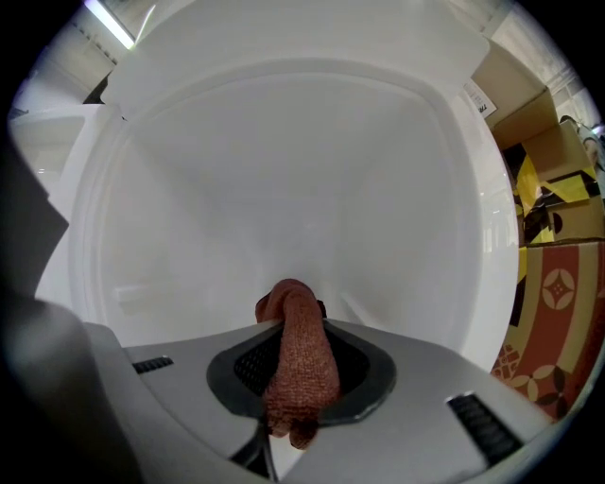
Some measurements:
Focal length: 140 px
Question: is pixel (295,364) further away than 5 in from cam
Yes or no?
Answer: no

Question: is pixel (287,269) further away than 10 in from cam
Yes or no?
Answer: no

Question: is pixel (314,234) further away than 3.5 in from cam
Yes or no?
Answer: yes

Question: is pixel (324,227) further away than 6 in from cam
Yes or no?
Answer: yes

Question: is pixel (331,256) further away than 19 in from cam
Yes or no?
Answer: no

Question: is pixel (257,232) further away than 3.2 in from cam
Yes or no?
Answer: yes

